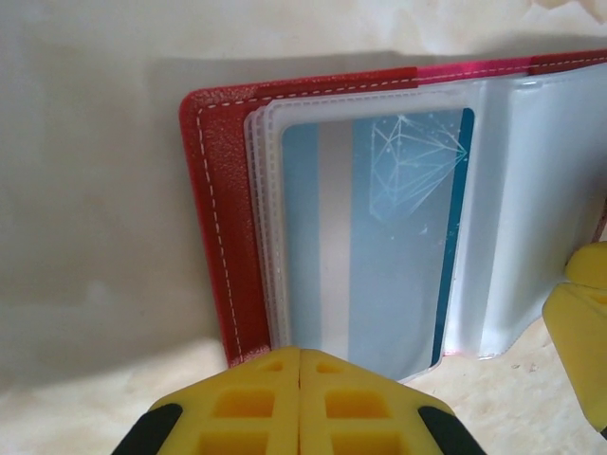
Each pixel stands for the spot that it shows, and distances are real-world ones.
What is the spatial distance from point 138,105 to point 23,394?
72 millimetres

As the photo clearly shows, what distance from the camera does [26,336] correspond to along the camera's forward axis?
3.21 inches

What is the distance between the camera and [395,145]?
8.9 cm

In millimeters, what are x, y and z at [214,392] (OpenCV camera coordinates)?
(-15, 30, 69)

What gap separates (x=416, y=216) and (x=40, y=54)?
9.0 cm

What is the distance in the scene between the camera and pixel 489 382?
0.555ft

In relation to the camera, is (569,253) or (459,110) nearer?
(459,110)

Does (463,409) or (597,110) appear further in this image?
(463,409)

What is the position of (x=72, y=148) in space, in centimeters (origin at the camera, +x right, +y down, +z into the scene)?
(-4.4, -1.6, 7.3)

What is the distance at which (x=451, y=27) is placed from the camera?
0.319 ft

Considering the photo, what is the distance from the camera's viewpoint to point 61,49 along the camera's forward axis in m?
0.067

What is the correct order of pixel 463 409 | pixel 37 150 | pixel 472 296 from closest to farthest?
1. pixel 37 150
2. pixel 472 296
3. pixel 463 409

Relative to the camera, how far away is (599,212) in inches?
5.63

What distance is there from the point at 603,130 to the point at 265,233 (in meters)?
0.116

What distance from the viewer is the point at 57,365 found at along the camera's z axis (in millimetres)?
86

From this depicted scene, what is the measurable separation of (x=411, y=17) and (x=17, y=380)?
0.416ft

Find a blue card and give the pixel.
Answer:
[379,256]

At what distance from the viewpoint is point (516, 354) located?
0.170m
